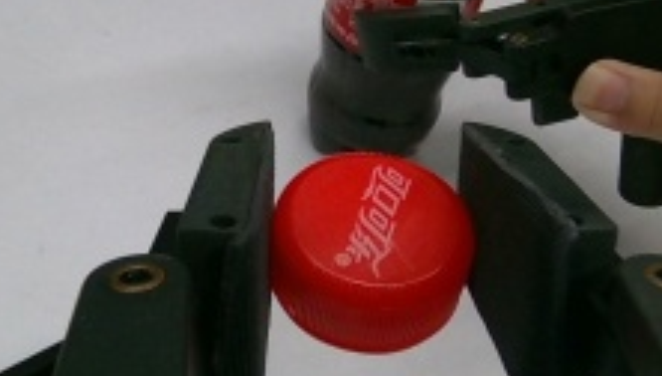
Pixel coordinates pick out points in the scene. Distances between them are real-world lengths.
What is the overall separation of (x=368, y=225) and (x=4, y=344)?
0.550 feet

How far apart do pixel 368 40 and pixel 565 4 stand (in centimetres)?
6.9

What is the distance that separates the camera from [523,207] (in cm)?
8.9

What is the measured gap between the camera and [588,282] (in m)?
0.08

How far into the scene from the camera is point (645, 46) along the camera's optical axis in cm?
20.8

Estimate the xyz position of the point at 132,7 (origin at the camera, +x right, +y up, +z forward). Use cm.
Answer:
(-10.9, 9.9, 35.0)

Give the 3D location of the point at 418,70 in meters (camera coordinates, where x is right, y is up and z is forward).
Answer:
(0.033, 0.044, 0.240)

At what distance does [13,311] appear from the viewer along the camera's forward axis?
221 mm

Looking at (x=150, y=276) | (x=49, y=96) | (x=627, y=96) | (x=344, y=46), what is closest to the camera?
(x=150, y=276)

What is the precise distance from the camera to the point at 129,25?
1.114 ft

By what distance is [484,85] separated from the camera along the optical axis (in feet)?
1.23

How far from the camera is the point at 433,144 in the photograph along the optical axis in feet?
1.08

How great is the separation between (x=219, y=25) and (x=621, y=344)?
31.8cm

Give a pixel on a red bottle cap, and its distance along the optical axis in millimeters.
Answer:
(371, 252), 96 millimeters

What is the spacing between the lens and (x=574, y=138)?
359 millimetres

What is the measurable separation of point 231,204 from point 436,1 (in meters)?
0.18

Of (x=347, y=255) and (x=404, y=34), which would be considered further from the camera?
(x=404, y=34)

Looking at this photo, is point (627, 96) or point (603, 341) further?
point (627, 96)
